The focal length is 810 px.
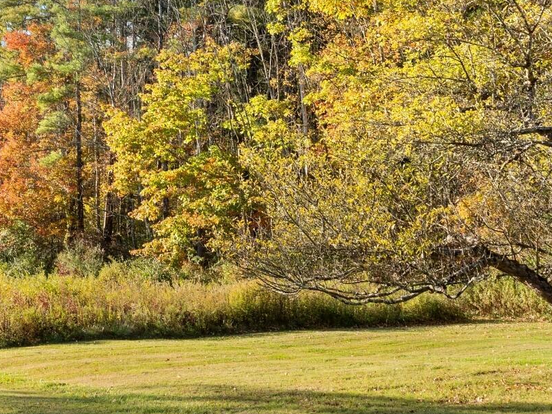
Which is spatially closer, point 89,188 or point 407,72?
point 407,72

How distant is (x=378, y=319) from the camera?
21.0m

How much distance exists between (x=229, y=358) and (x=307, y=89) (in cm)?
1679

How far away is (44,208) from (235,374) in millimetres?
19586

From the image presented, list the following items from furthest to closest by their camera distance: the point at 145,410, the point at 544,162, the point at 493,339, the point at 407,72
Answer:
1. the point at 493,339
2. the point at 407,72
3. the point at 544,162
4. the point at 145,410

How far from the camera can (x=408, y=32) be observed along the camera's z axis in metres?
16.3

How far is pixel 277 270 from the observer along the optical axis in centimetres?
1169

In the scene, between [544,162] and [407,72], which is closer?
[544,162]

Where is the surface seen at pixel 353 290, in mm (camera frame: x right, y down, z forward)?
(1590, 1777, 17851)

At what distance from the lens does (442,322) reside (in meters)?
21.3

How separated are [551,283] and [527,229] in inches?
40.5

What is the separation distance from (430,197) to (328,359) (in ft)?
13.5

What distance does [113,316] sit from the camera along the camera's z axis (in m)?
18.9

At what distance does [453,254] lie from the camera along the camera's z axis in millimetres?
11170

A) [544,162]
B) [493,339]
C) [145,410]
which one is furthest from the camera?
[493,339]

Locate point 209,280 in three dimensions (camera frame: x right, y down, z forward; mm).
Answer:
(-2090, 2187, 24388)

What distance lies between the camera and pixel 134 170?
85.1 feet

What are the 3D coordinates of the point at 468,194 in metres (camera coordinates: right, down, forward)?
(2.97, -0.22, 13.15)

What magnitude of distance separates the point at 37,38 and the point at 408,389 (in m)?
26.2

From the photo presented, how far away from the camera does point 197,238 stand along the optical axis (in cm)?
2655

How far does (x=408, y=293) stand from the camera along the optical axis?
11.5 m

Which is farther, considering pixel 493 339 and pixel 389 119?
pixel 493 339

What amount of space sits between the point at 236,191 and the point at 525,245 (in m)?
14.3
